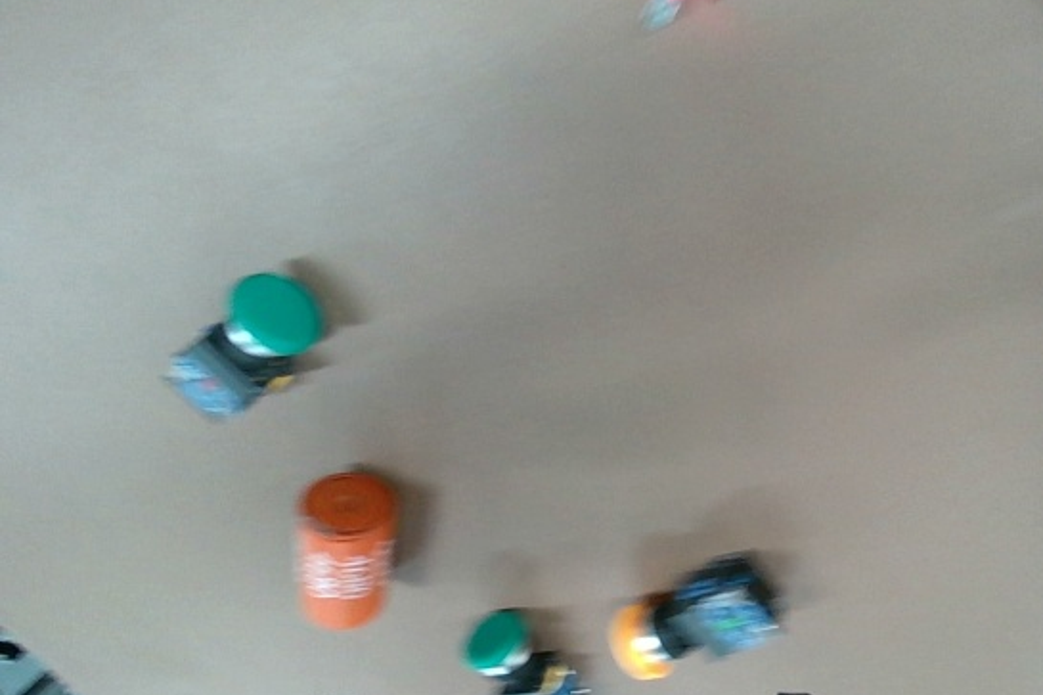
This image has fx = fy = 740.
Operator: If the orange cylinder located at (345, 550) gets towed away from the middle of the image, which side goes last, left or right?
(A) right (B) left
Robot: A
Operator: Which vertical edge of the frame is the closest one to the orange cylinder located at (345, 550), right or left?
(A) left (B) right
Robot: A
